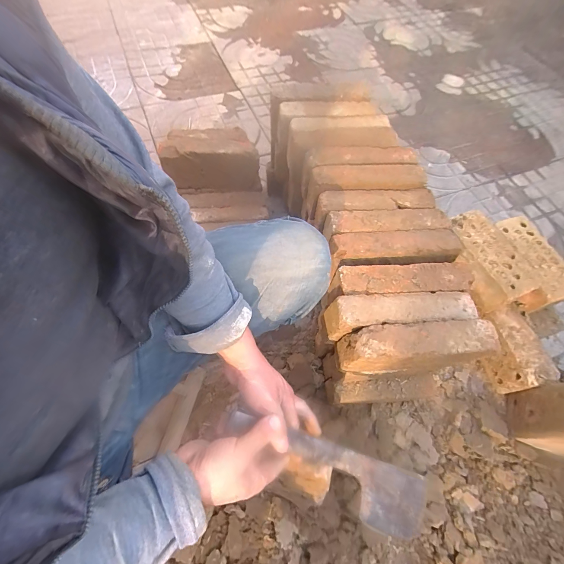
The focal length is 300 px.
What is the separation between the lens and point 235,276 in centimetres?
38.7

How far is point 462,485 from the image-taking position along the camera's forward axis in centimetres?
63.1

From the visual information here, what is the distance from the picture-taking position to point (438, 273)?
0.502 m

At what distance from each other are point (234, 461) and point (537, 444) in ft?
2.395

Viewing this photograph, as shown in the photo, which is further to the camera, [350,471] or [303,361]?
[303,361]

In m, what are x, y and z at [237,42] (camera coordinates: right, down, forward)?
(-0.231, -1.271, 1.599)

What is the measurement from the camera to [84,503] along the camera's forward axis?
201mm

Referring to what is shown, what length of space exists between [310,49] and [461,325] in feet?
5.512

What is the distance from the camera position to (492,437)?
0.662 metres

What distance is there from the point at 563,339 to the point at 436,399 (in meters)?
0.476

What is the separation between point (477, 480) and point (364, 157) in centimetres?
75.0

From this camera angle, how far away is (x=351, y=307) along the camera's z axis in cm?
46.3

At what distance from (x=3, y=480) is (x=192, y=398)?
1.677ft

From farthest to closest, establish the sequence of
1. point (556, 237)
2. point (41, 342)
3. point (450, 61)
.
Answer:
point (450, 61), point (556, 237), point (41, 342)

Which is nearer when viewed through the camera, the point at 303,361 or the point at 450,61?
the point at 303,361

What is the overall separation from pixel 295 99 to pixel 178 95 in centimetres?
83.8

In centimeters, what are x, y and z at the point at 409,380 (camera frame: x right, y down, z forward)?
(27.8, 21.4, 63.9)

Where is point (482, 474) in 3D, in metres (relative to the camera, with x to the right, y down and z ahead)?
(0.448, 0.431, 0.656)

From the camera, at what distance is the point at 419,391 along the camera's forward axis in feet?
2.089

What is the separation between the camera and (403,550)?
22.97 inches

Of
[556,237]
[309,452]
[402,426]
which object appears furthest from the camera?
[556,237]

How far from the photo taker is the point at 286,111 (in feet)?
2.319

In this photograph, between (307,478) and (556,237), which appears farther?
(556,237)
